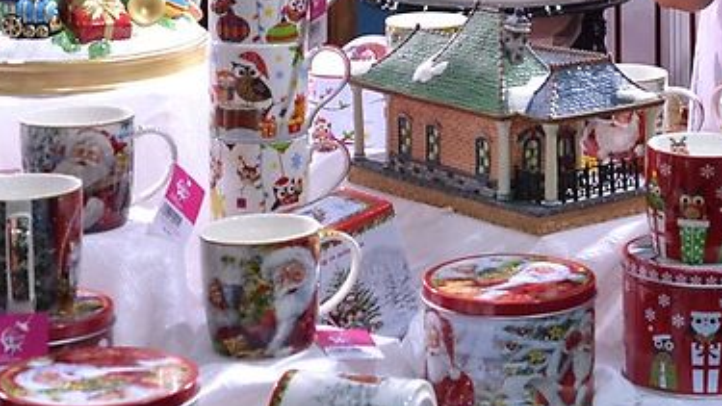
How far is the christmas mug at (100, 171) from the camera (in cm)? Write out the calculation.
Opposite edges: (26, 116), (129, 217)
Real span ≈ 11.7 cm
Apparent span = √((129 − 26)² + (217 − 116)²) = 144 px
Focal length ≈ 1930 px
Distance = focal length × real span / apparent span = 1930 × 11.7 / 144 = 156.8 cm
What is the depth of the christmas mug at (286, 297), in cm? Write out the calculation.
Opposite edges: (200, 272), (359, 272)
Real span ≈ 11.3 cm
Apparent span = 359 − 200 = 159 px
Distance = focal length × real span / apparent span = 1930 × 11.3 / 159 = 137.2 cm
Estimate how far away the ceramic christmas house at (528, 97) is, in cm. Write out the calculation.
Opposite edges: (353, 78), (642, 156)
Real span ≈ 25.2 cm
Apparent span = √((642 − 353)² + (156 − 78)²) = 299 px
Distance = focal length × real span / apparent span = 1930 × 25.2 / 299 = 162.7 cm
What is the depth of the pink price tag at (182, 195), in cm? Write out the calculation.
Opposite edges: (173, 165), (195, 225)
Real span ≈ 5.3 cm
Apparent span = √((195 − 173)² + (225 − 165)²) = 64 px
Distance = focal length × real span / apparent span = 1930 × 5.3 / 64 = 159.8 cm
